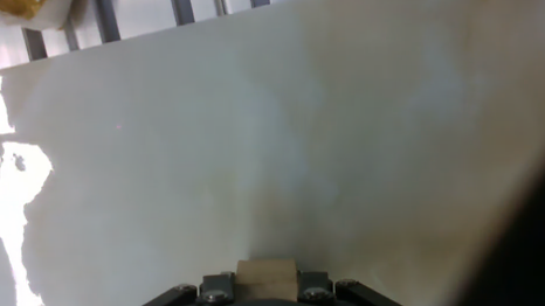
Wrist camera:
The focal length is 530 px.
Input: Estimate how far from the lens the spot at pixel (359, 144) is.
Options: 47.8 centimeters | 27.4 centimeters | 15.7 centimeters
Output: 27.4 centimeters
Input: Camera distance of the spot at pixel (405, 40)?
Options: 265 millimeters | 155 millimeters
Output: 265 millimeters
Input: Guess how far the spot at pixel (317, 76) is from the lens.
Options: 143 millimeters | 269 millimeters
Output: 269 millimeters
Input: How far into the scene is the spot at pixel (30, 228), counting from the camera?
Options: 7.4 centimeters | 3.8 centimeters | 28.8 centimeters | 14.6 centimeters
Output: 28.8 centimeters
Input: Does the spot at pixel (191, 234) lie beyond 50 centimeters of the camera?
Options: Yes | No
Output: No
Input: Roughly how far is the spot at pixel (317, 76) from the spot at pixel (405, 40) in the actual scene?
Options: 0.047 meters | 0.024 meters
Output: 0.047 meters
